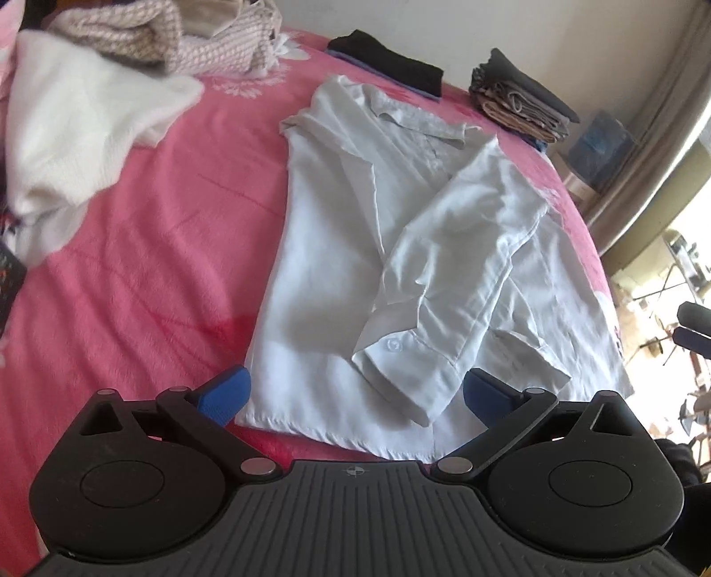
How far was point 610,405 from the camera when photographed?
7.4 centimetres

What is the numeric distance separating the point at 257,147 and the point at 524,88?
660 mm

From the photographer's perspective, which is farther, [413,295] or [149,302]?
[413,295]

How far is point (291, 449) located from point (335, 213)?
0.205m

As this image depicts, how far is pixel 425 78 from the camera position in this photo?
68.0cm

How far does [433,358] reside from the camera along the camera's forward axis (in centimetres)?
23.8

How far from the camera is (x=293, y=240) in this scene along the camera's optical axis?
0.851 feet

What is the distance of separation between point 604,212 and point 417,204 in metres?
1.591

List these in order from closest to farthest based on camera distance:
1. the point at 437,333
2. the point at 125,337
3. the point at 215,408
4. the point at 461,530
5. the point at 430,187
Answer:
1. the point at 461,530
2. the point at 215,408
3. the point at 125,337
4. the point at 437,333
5. the point at 430,187

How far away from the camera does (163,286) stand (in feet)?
0.668

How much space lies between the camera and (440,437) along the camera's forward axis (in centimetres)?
21.6

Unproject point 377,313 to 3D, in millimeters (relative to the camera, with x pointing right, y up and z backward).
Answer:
(16, -16, -247)

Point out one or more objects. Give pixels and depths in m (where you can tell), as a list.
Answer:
- pink bedspread (146, 275): 0.203 m
- white sweater (75, 124)
- buttoned cuff (400, 364): 0.232 m
- white long-sleeved shirt (329, 275): 0.260 m

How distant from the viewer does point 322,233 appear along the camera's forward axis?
281 mm

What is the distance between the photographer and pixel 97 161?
0.205m

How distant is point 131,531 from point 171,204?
26.2 centimetres

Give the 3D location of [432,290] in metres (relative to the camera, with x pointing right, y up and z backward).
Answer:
(0.067, 0.001, -0.283)

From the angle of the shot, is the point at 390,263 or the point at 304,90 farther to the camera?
the point at 304,90
